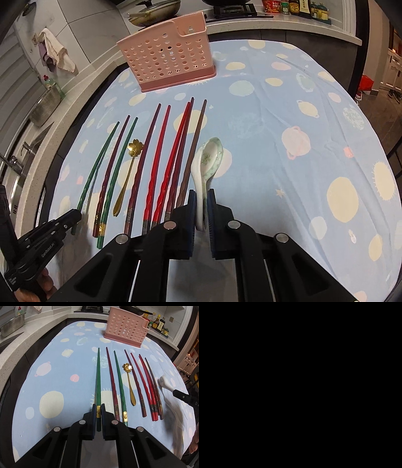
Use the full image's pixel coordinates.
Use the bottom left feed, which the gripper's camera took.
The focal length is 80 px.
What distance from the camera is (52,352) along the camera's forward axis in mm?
201

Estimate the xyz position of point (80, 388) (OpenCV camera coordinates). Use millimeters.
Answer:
(-37, 3, 159)

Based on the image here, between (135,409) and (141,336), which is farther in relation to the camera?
(141,336)

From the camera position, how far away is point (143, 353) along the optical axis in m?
0.302

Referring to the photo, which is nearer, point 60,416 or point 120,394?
point 60,416

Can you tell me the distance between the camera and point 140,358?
269 millimetres

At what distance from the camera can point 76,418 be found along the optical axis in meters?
0.127

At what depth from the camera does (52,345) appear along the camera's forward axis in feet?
0.731

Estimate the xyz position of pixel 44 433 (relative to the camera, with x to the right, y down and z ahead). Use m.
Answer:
(-0.092, 0.079, 0.099)

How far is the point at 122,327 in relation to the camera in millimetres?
259

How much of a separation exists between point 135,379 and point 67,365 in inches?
6.91

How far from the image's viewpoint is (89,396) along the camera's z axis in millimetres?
154

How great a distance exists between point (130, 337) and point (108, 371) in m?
0.230

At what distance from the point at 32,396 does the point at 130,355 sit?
0.311m

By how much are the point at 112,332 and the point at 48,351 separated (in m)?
0.253

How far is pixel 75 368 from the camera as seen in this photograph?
183 millimetres

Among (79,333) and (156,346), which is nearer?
(79,333)

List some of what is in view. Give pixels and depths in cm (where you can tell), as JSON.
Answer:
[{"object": "blue patterned cloth", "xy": [58, 364], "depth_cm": 18.0}, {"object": "metal colander", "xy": [12, 325]}, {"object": "gold flower spoon", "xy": [132, 394], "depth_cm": 17.2}, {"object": "green chopstick", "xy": [98, 377], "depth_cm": 17.8}, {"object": "pink perforated utensil holder", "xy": [125, 328], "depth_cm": 25.7}]
